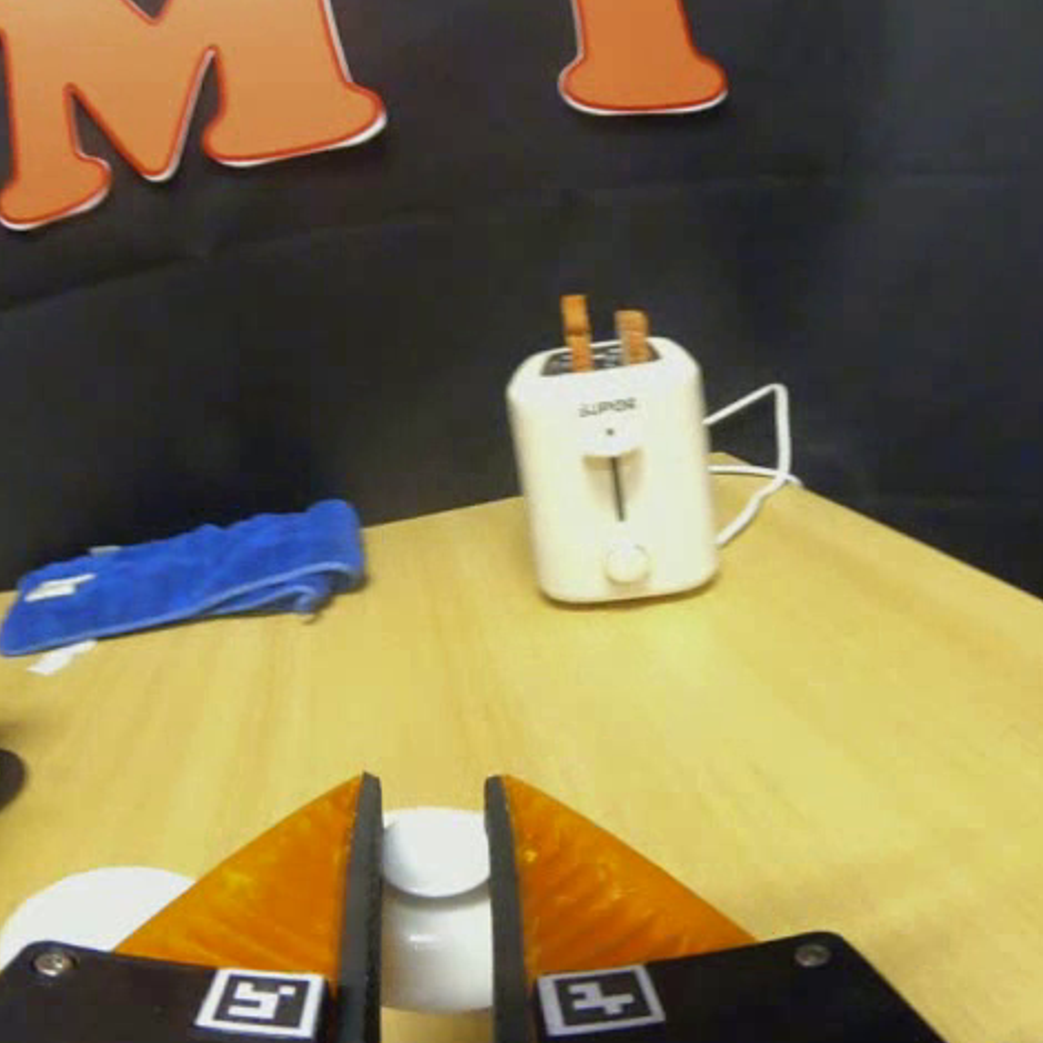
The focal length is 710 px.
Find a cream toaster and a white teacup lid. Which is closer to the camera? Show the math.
Cream toaster: at (615, 476), depth: about 42.4 cm
White teacup lid: at (438, 866), depth: about 11.5 cm
Compare the depths: 11.5 < 42.4
Closer: white teacup lid
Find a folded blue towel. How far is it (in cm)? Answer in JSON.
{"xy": [183, 573], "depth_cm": 59.8}
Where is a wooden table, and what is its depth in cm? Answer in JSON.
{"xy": [884, 720], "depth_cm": 25.7}
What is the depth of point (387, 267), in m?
0.623
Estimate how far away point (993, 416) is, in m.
0.532
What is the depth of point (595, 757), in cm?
29.8
